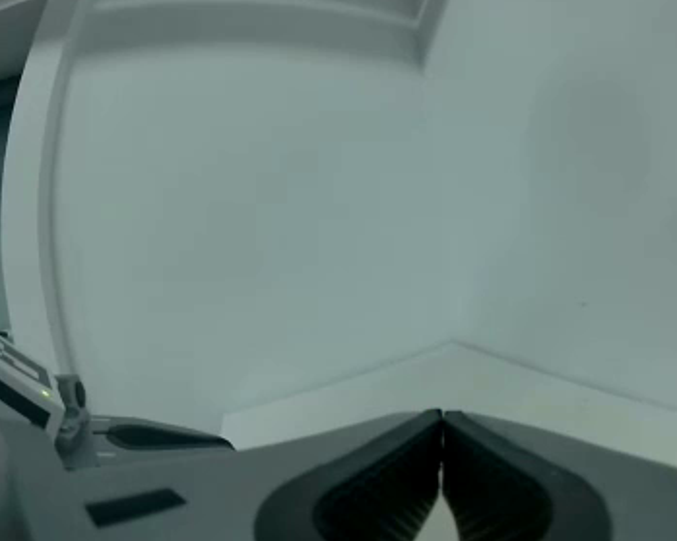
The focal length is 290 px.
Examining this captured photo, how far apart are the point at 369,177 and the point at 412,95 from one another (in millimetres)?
295

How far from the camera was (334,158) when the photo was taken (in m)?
0.71

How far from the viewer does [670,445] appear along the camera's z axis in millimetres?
177

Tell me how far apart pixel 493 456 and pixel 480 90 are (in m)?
0.71

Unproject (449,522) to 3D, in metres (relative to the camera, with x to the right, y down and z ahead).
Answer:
(0.095, 0.274, 0.244)

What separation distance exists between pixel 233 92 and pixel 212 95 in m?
0.05

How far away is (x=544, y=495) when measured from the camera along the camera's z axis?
4.6 cm

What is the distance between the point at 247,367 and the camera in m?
0.67

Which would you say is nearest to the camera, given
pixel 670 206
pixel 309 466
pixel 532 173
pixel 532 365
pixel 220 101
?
pixel 309 466

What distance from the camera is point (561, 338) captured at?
0.42m

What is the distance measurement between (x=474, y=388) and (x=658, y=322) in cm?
35.4

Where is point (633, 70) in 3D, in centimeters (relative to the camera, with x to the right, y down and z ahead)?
(38.8, -29.8, 22.1)

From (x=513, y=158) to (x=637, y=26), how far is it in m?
0.33

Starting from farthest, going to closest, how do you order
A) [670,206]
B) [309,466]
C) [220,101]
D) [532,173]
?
[220,101], [532,173], [670,206], [309,466]

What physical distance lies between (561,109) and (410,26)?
657 mm

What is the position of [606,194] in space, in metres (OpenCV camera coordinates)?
(0.393, -0.119, 0.309)

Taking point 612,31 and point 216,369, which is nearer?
point 612,31

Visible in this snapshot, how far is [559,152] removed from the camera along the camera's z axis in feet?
1.24

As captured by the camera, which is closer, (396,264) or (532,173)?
(532,173)

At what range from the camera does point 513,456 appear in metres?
0.06

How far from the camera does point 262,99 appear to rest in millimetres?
665

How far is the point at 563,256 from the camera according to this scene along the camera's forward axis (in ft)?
1.33

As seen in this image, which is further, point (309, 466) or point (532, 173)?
point (532, 173)
